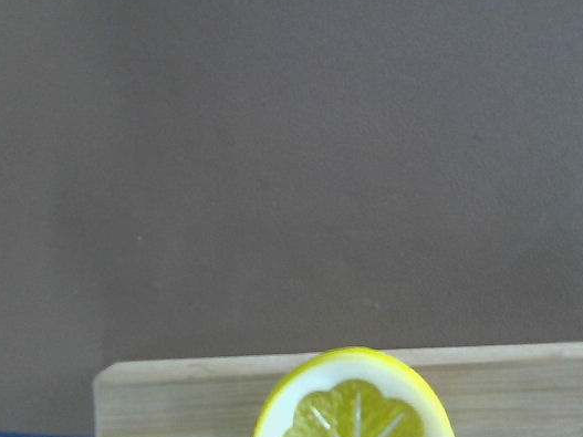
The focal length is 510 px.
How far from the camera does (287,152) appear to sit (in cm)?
17.9

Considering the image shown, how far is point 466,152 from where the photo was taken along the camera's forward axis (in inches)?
6.89

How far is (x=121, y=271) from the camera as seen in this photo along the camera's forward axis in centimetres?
18.2

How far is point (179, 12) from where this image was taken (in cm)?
18.3

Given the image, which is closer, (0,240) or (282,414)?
(282,414)

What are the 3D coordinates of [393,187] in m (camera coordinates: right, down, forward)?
(0.035, -0.011, 0.177)

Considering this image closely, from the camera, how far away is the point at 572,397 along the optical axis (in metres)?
0.139

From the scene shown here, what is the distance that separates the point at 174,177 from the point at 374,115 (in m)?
0.074

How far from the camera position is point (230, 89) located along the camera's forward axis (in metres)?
0.181

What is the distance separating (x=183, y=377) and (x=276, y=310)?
40mm

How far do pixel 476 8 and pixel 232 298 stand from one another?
0.434ft

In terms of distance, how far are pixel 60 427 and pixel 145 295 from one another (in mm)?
55

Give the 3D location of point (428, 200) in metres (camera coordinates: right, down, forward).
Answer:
(0.048, -0.006, 0.176)

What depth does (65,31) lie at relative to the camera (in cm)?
18.6

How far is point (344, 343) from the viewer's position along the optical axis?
17.6 centimetres

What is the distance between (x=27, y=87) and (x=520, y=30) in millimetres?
176

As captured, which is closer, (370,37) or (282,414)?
(282,414)

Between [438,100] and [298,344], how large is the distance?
0.098 metres

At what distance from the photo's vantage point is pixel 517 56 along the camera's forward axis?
17.4 centimetres

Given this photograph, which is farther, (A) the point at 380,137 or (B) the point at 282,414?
(A) the point at 380,137

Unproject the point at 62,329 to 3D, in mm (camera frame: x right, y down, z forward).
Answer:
(-81, 39, 184)
